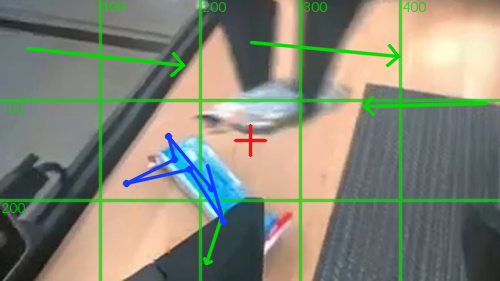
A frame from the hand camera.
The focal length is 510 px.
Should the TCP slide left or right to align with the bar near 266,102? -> left
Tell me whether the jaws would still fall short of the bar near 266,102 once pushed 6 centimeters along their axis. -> yep
